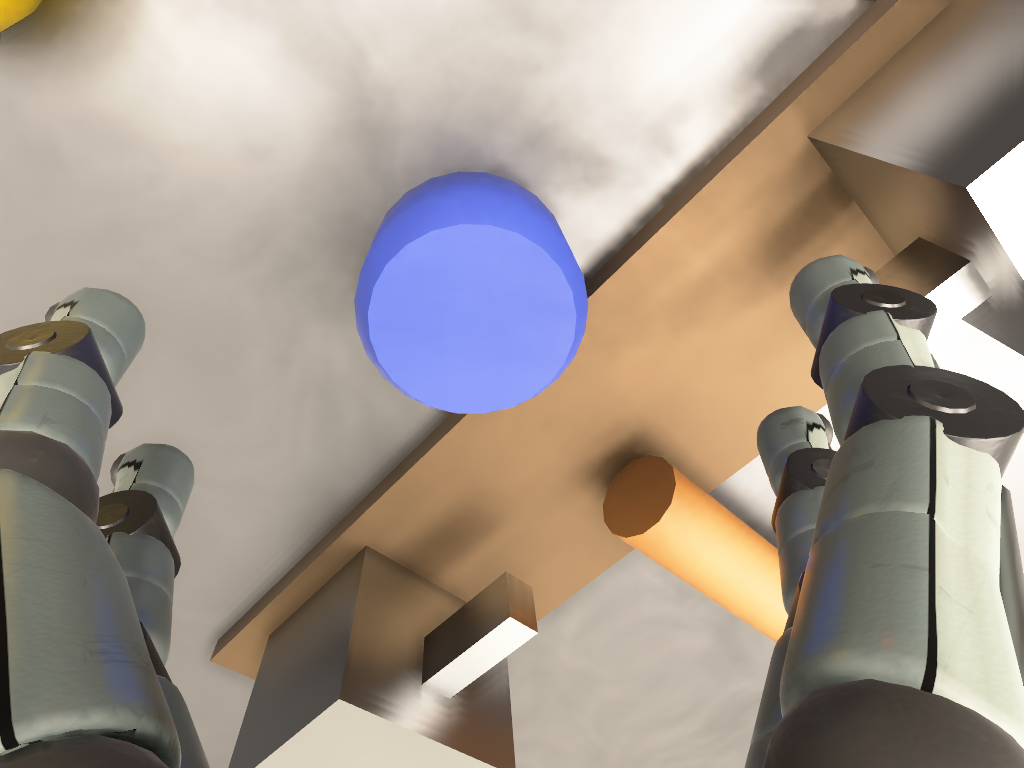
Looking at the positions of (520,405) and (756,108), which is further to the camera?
(520,405)

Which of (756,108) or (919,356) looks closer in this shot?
(919,356)

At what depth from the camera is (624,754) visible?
0.330 metres

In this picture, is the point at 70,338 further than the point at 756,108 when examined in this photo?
No

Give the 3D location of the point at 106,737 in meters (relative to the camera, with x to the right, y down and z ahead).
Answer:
(-0.030, 0.026, 0.046)

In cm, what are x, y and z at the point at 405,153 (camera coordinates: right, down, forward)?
(-2.9, -6.3, 16.9)

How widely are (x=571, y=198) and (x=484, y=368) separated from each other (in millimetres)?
60

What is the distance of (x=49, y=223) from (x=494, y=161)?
0.410 ft

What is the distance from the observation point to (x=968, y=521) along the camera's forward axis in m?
0.061

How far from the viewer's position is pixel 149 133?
0.529 ft

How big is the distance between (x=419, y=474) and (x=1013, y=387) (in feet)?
0.714

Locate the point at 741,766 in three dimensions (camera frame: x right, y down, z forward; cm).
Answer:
(12.9, 21.5, 34.5)

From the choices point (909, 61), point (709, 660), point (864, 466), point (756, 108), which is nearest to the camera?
point (864, 466)

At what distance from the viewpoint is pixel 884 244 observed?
18.2 centimetres

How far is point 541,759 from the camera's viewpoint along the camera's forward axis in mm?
326

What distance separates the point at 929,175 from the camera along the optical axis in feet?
0.399

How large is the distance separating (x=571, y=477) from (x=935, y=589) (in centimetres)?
16.8

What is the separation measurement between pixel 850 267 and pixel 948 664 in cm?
9.4

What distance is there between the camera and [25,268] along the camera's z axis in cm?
17.7

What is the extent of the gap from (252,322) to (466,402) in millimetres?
79

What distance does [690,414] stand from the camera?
0.681ft

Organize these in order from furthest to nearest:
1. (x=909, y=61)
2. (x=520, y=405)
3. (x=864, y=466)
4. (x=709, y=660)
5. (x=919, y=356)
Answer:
(x=709, y=660)
(x=520, y=405)
(x=909, y=61)
(x=919, y=356)
(x=864, y=466)

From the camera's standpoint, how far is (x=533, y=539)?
0.231 meters
